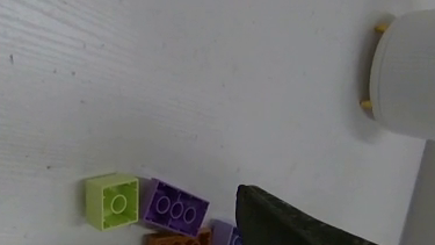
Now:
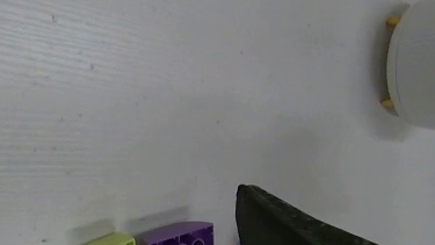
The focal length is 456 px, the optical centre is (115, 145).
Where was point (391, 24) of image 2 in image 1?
[379, 31]
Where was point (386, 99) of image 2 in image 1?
[366, 100]
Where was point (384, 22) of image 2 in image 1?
[372, 29]
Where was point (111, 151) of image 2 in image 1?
[126, 90]
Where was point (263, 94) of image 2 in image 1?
[266, 69]
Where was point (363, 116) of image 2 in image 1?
[344, 113]
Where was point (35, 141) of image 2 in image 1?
[57, 61]
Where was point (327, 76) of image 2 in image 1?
[321, 66]
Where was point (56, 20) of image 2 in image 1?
out of view
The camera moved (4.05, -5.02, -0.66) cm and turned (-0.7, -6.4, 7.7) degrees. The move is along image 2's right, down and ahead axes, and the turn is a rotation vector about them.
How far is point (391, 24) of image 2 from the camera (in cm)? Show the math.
Same point in image 1: (379, 31)
Lens distortion: small
With the camera's turn undone = (379, 31) rotated by (0.7, 6.4, -7.7) degrees = (433, -24)
Parallax in y = -24 − 24 = -48 px
Pixels from centre = -24 − 145 = -169 px
Depth = (focal length × move down − pixels from centre × move ahead) / parallax = (456 × (-5.02) − (-169) × (-0.66)) / (-48) = (-2289.12 − 111.54) / (-48) = -2400.66 / (-48) = 50.0 cm
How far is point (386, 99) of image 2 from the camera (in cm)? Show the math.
Same point in image 1: (366, 100)
Lens distortion: small
With the camera's turn undone = (366, 100) rotated by (0.7, 6.4, -7.7) degrees = (428, 52)
Parallax in y = 52 − 99 = -47 px
Pixels from centre = 52 − 145 = -93 px
Depth = (focal length × move down − pixels from centre × move ahead) / parallax = (456 × (-5.02) − (-93) × (-0.66)) / (-47) = (-2289.12 − 61.38) / (-47) = -2350.5 / (-47) = 50.0 cm
